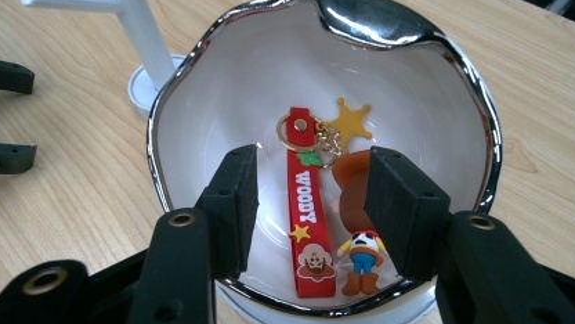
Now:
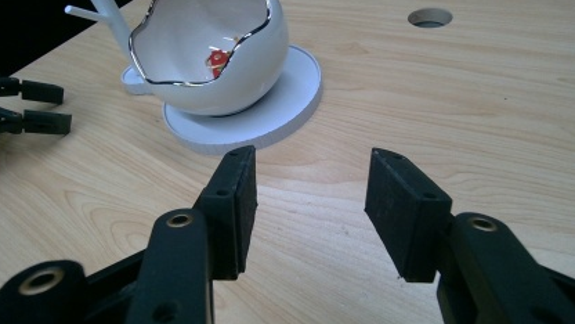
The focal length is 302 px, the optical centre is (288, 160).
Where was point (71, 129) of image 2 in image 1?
[35, 162]
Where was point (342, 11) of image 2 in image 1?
[493, 57]
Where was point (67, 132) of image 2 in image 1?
[27, 168]
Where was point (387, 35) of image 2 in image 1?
[571, 142]
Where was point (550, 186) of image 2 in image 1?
out of view
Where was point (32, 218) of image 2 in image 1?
out of view
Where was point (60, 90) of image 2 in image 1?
[29, 76]
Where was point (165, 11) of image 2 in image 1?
[231, 44]
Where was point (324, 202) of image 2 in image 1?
out of view
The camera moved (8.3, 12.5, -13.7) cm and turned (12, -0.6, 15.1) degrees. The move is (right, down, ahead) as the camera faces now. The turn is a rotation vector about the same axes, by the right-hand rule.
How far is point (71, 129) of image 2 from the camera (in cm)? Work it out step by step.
Same point in image 1: (35, 162)
Lens distortion: small
Corrected for the turn = (35, 162) rotated by (-12, 0.6, -15.1) degrees = (47, 294)
Shift in y = 294 - 129 = 165 px
Pixels from centre = 294 - 160 = 134 px
Depth = (focal length * move down - pixels from centre * move ahead) / shift = (302 * 12.5 - 134 * (-13.7)) / 165 = (3775 - (-1835.8)) / 165 = 5610.8 / 165 = 34.0 cm
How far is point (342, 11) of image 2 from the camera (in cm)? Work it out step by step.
Same point in image 1: (493, 57)
Lens distortion: small
Corrected for the turn = (493, 57) rotated by (-12, 0.6, -15.1) degrees = (460, 76)
Shift in x = 460 - 342 = 118 px
Pixels from centre = 460 - 288 = 172 px
Depth = (focal length * move right - pixels from centre * move ahead) / shift = (302 * 8.3 - 172 * (-13.7)) / 118 = (2506.6 - (-2356.4)) / 118 = 4863 / 118 = 41.2 cm
